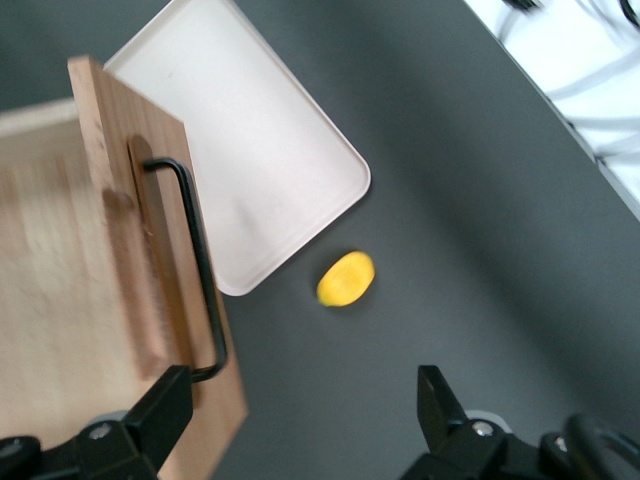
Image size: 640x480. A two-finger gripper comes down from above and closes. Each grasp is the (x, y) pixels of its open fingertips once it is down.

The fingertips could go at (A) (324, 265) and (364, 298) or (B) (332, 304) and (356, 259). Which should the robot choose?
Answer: A

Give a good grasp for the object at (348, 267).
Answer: [[328, 260], [365, 298]]

